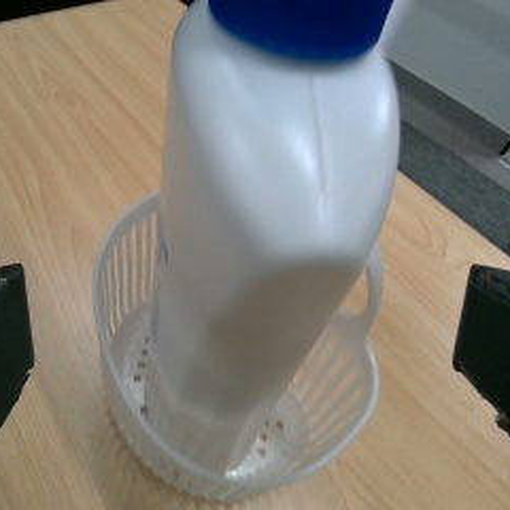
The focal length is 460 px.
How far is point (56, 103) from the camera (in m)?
0.409
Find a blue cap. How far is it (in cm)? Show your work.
Position in the image: (302, 28)
Opposite edges: (228, 30), (381, 30)
Size in the image = 381 - 228 = 153 px
Physical size: about 2.9 cm
Depth = focal length * physical size / size in the image = 460 * 2.9 / 153 = 8.7 cm
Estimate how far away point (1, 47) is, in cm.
45.6
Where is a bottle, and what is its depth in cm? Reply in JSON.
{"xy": [281, 134], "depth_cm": 8.4}
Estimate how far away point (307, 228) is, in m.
0.082
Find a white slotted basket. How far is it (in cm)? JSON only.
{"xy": [328, 402], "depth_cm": 20.3}
